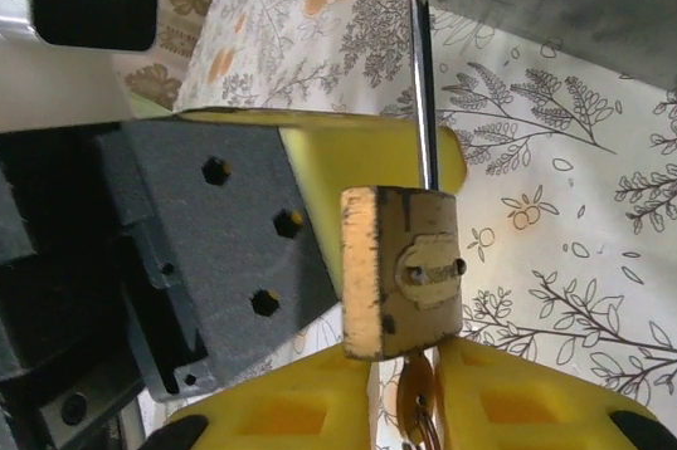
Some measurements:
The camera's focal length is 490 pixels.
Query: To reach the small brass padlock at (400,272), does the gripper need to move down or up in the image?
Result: Up
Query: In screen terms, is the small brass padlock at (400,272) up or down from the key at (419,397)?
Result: Up
